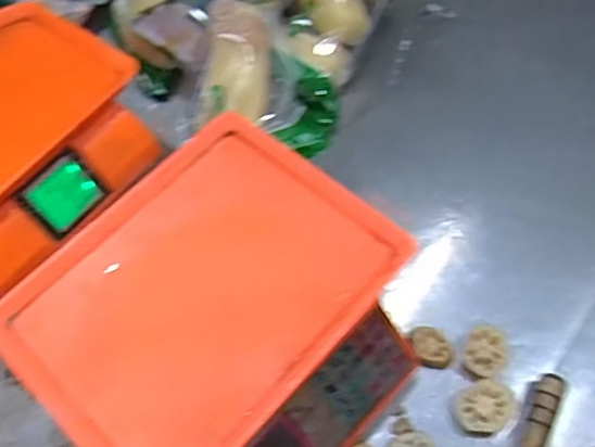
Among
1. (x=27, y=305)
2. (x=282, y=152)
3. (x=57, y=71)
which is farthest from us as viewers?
(x=57, y=71)

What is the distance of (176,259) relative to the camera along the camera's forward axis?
553 mm

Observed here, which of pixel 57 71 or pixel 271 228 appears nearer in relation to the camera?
pixel 271 228

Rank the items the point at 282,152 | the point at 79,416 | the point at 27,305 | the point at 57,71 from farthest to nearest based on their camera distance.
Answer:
1. the point at 57,71
2. the point at 282,152
3. the point at 27,305
4. the point at 79,416

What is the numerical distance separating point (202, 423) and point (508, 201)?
1.325 feet

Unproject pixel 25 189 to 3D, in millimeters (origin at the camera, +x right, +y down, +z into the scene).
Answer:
(-272, -34, 627)

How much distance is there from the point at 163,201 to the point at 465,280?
31.6 cm

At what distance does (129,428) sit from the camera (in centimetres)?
47.4

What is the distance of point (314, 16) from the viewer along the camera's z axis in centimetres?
75.8

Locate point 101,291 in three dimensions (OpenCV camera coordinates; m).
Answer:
(-0.169, 0.059, 0.541)

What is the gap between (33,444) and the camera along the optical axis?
1.921 feet

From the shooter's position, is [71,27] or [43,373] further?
[71,27]

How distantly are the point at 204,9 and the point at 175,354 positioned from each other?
0.39 meters

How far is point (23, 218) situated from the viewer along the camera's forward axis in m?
0.62

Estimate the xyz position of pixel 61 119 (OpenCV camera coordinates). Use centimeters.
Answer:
(-24.3, -10.7, 64.5)

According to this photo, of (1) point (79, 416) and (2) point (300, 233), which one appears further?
(2) point (300, 233)

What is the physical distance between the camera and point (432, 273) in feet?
2.15

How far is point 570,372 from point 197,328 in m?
0.35

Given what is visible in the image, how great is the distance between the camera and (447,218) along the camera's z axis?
68.4cm

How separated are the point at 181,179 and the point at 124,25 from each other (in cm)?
30.4

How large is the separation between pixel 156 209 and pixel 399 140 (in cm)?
31.7

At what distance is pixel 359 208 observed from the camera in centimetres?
55.2

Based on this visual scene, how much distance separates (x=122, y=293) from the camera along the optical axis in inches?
21.27
